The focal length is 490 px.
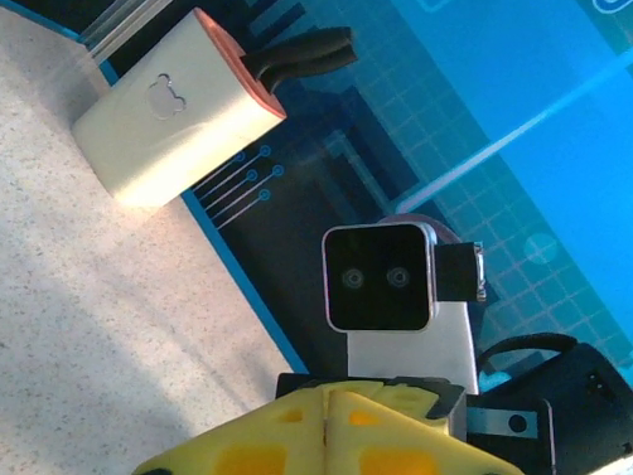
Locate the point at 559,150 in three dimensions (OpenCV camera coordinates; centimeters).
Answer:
(33.2, -11.9, 66.6)

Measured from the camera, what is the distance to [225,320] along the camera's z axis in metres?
0.61

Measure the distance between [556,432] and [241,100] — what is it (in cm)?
41.8

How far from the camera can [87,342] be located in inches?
15.64

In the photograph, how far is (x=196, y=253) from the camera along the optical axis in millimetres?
653

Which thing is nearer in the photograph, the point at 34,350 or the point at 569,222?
the point at 34,350

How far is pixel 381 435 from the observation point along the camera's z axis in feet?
0.24

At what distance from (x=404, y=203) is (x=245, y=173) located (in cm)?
25.0

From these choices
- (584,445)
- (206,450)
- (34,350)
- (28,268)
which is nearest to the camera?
(206,450)

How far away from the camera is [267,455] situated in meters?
0.07

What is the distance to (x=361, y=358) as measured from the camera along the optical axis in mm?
201

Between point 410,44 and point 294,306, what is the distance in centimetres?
42.4

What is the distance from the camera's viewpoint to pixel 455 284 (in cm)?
18.7

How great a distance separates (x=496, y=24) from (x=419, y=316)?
0.62 m

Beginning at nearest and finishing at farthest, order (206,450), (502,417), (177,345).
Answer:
(206,450) → (502,417) → (177,345)

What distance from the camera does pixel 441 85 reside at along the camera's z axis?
695 mm

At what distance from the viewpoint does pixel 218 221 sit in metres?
0.79

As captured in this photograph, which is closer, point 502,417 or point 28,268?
point 502,417

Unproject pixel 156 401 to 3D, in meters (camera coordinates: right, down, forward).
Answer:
(-0.139, 0.143, 0.425)

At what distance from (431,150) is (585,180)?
0.21 meters

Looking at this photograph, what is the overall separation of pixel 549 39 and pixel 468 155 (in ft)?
0.61

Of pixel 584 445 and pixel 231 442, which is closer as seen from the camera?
pixel 231 442

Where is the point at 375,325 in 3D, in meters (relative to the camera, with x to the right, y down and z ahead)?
(0.023, 0.034, 0.192)
